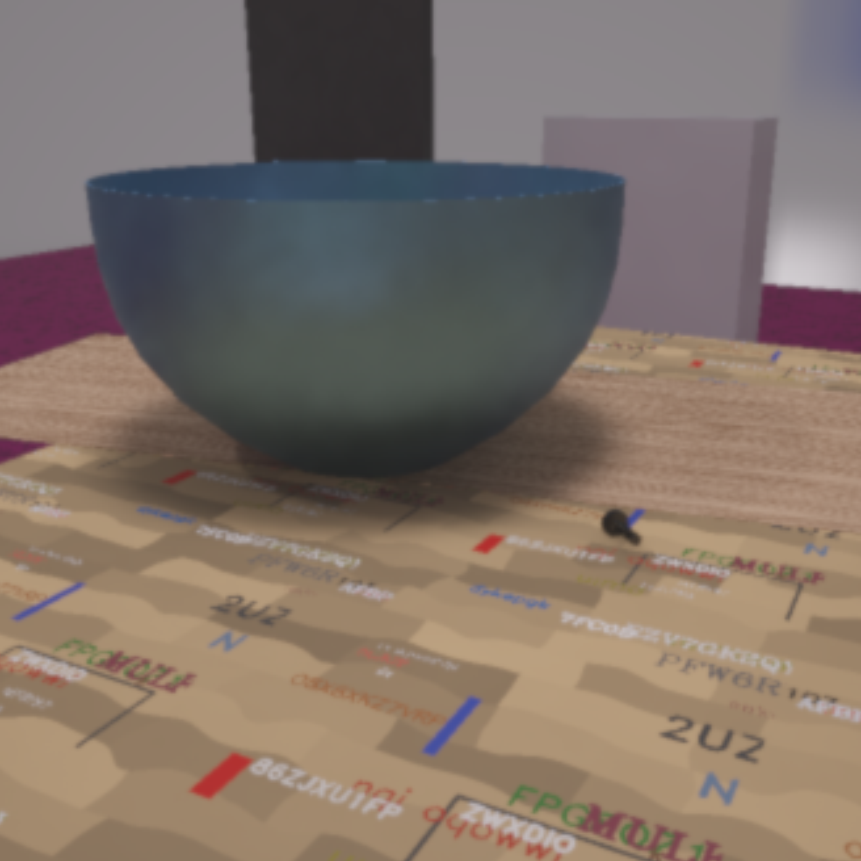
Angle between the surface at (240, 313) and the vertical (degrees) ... 12
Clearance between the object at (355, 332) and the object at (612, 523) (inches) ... 2.6
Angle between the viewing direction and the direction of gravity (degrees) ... 72
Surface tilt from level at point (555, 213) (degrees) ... 89
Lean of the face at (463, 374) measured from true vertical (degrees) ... 24
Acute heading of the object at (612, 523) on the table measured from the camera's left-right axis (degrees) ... 72
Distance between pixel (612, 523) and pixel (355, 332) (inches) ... 5.3
